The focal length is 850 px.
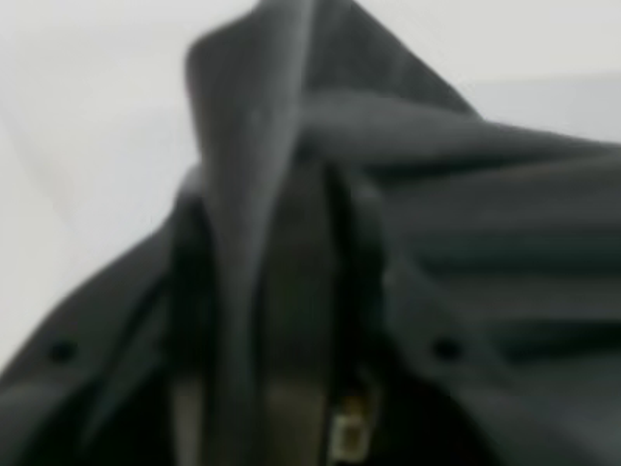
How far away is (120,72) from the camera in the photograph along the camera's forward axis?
0.71 m

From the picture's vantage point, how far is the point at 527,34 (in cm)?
63.6

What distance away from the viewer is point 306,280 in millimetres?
101

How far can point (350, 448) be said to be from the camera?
0.321ft

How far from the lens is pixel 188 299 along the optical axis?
99 millimetres

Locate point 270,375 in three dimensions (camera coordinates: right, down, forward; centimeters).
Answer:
(-0.5, 1.7, 9.8)

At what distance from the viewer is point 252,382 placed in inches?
3.90

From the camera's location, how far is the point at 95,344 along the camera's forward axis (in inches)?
3.52

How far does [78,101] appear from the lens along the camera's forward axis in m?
0.74

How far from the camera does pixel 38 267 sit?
2.318ft
